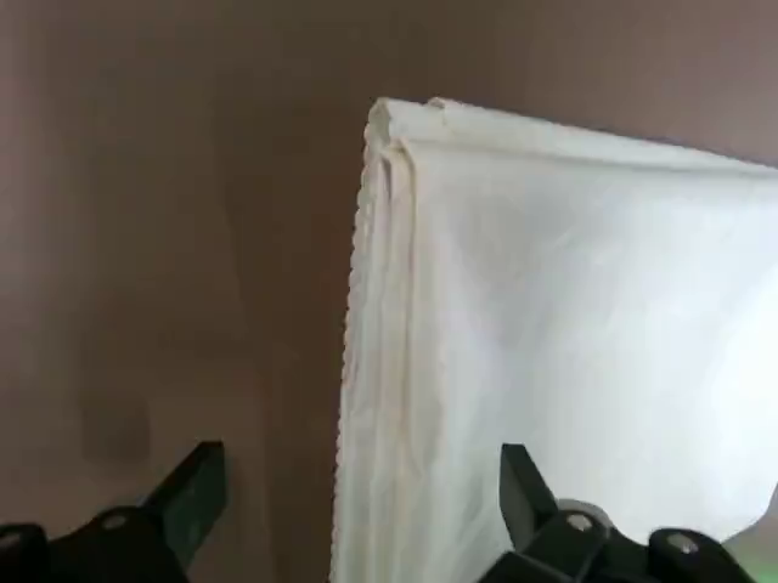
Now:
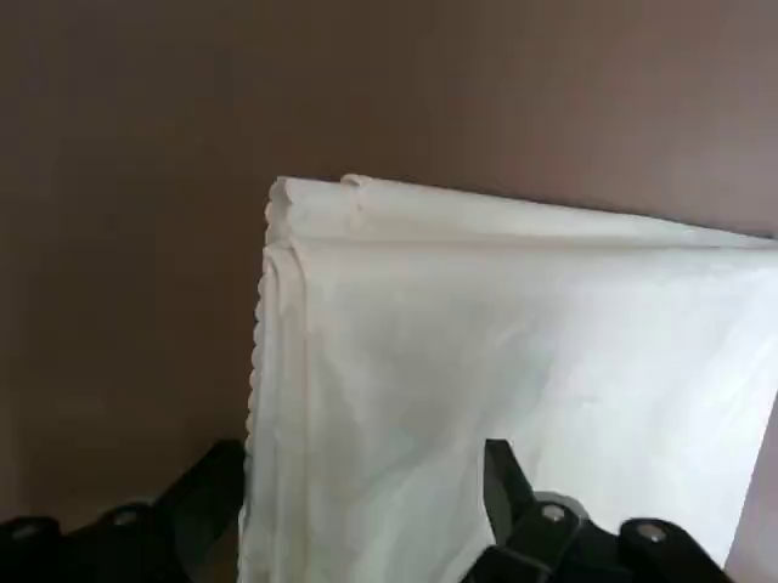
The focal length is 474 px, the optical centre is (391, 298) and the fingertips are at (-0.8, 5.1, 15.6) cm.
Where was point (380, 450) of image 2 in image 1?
[467, 348]
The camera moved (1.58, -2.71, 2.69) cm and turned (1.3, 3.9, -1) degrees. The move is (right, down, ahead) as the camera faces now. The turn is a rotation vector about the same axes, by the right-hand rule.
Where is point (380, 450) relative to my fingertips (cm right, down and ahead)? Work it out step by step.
In image 1: (467, 348)
Lens distortion: small
With the camera's turn undone = (467, 348) rotated by (-1.3, -3.9, 1) degrees = (433, 359)
Parallax in y = 359 - 450 = -91 px
Pixels from centre = 359 - 298 = 61 px
Depth = (focal length · move down - pixels from centre · move ahead) / parallax = (474 · (-2.71) - 61 · 2.69) / (-91) = (-1284.54 - 164.09) / (-91) = -1448.63 / (-91) = 15.9 cm
Right of the camera = (x - centre x) · depth / focal length = (380 - 391) · 15.9 / 474 = -0.4 cm
Down from the camera = (y - centre y) · depth / focal length = (450 - 298) · 15.9 / 474 = 5.1 cm
Offset = (right, down, depth) - fingertips = (-0.4, 5.1, 15.9) - (-0.8, 5.1, 15.6) = (0.4, 0.0, 0.3) cm
Between the fingers? yes
